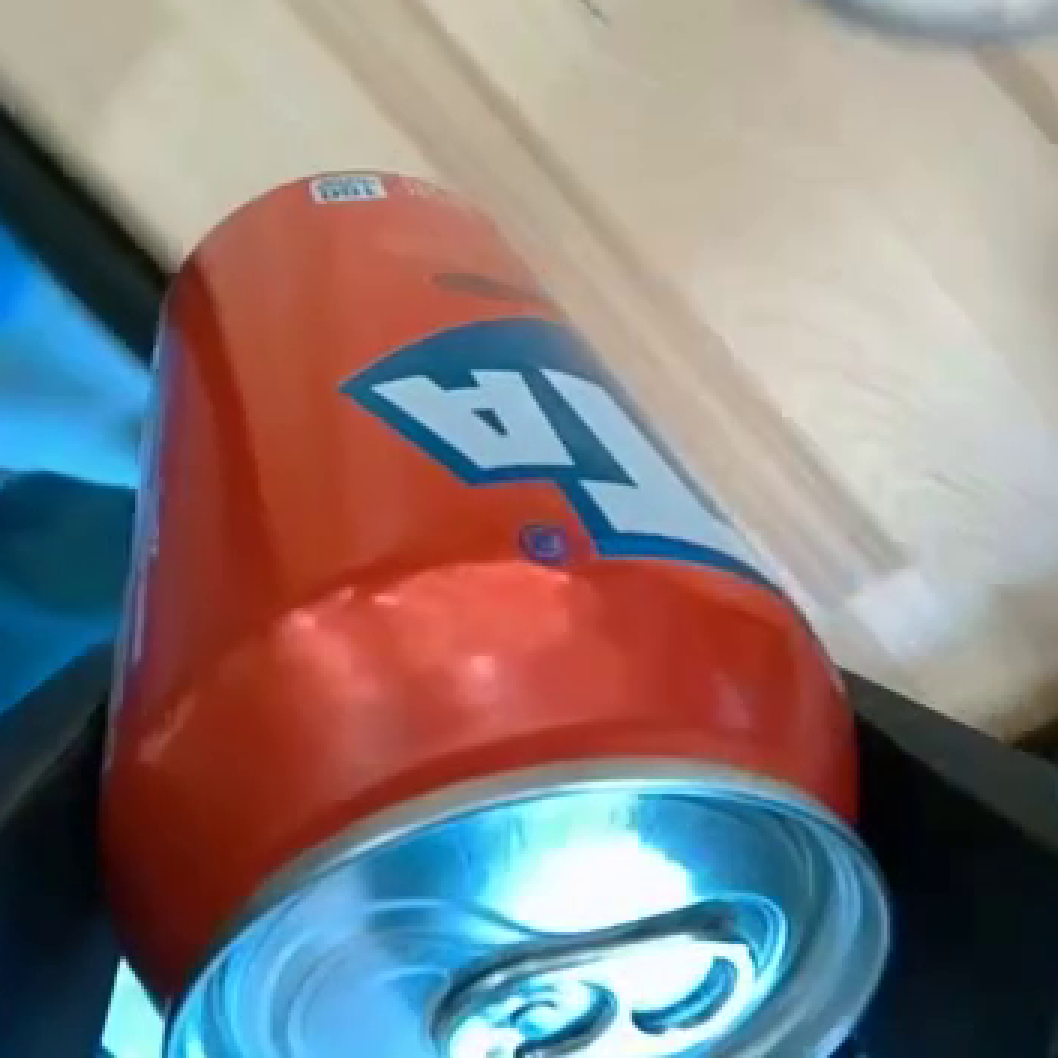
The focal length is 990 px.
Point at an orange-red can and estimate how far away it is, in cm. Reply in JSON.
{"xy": [430, 555], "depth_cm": 7.1}
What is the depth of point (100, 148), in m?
0.269
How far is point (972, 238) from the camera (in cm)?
23.1
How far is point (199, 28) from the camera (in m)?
0.249
